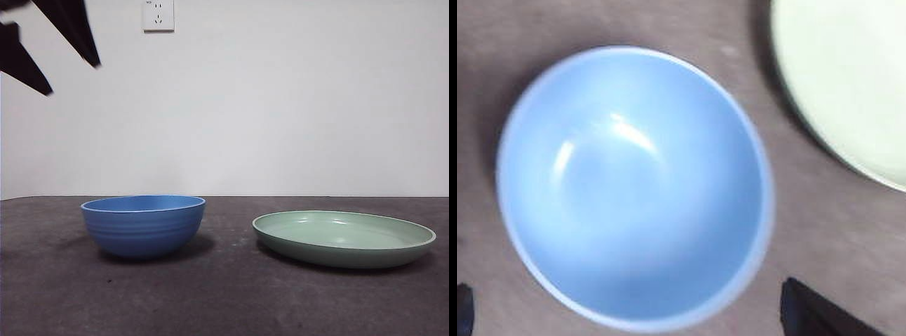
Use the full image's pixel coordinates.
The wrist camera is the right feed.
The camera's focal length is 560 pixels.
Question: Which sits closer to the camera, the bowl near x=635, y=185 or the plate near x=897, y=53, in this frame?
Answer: bowl

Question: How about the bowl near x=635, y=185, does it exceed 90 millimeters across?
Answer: Yes

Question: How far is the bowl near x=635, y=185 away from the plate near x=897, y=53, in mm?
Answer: 226

